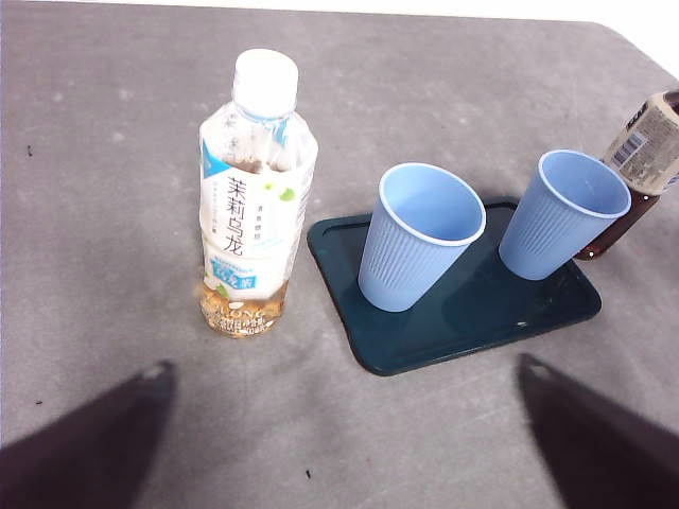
What forward distance along the tool axis separates the fingertips from the blue cup at [428, 214]?
a: 0.571 meters b: 0.281 meters
b: 0.281 meters
The blue cup at [428, 214], left of the hand or right of it?
a: left b: right
b: right
Starting from the current fingertip position, how should the arm move in the gripper frame to reach the bottle at [258, 145]?
a: 0.046 meters left, 0.038 meters down, 0.140 meters forward b: 0.046 meters right, 0.038 meters down, 0.140 meters forward c: 0.046 meters left, 0.038 meters up, 0.140 meters forward d: 0.046 meters right, 0.038 meters up, 0.140 meters forward
c: 0.046 meters left, 0.038 meters up, 0.140 meters forward
